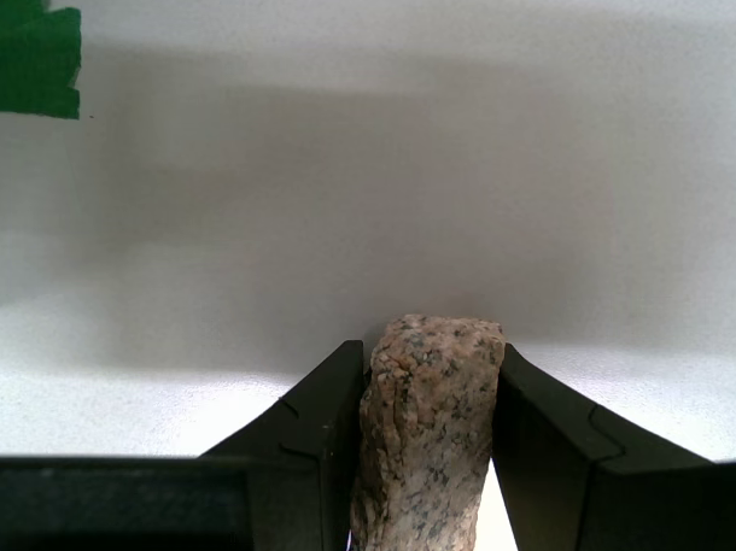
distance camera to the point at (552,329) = 11.1 cm.
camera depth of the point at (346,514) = 7.9 cm.
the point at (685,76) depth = 10.2 cm.
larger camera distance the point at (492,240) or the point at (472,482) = The point at (492,240).
